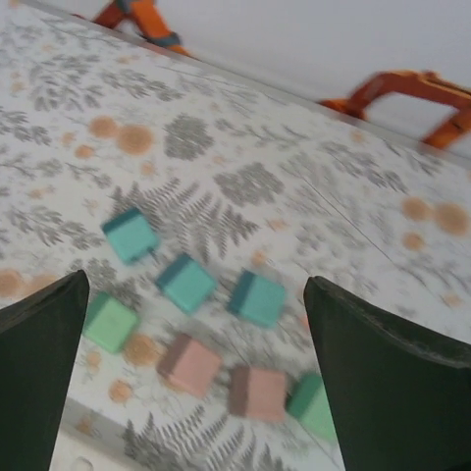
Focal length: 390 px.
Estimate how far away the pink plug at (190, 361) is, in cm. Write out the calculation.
True size ~ 4.4 cm
Edge pixels: (175, 389), (202, 343)
Apparent size = sqrt((202 - 175)**2 + (389 - 343)**2) = 53 px
Distance from the camera = focal length * true size / apparent size = 390 * 4.4 / 53 = 32.4 cm
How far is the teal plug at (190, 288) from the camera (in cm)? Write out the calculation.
True size ~ 4.6 cm
Edge pixels: (168, 266), (203, 301)
Apparent size = sqrt((203 - 168)**2 + (301 - 266)**2) = 49 px
Distance from the camera = focal length * true size / apparent size = 390 * 4.6 / 49 = 36.6 cm
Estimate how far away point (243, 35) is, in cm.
45.3
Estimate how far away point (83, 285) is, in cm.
14.6
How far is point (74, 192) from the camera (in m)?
0.414
